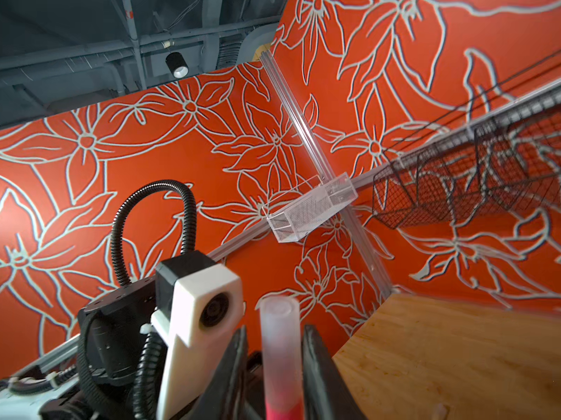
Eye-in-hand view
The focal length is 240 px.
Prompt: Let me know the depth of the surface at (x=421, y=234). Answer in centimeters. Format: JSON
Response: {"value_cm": 68.8}

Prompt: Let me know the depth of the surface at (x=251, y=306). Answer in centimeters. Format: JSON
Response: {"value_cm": 70.7}

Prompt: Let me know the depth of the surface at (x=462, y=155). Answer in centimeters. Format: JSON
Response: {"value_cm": 50.7}

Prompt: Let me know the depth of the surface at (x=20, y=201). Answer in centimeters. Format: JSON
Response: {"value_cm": 54.4}

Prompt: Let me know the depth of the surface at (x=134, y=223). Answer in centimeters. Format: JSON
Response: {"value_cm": 62.7}

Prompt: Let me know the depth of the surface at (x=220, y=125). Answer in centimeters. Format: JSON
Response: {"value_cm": 76.7}

